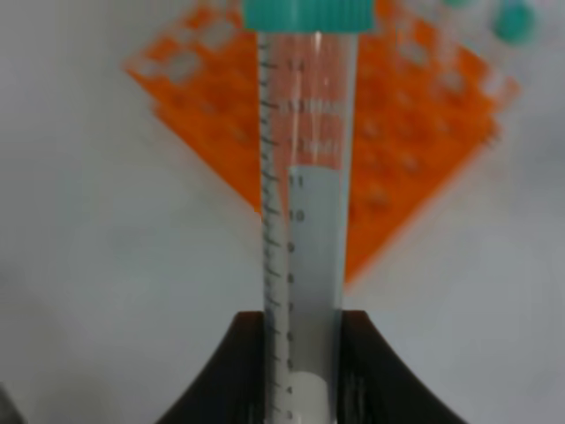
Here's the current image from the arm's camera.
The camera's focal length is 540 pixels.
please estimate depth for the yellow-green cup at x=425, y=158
This photo doesn't show any yellow-green cup.
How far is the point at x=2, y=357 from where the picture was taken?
378 mm
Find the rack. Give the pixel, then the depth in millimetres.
x=415, y=150, 356 mm
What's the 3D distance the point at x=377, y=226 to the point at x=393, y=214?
14 mm
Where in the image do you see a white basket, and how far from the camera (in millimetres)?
I don't see the white basket anywhere in the frame.
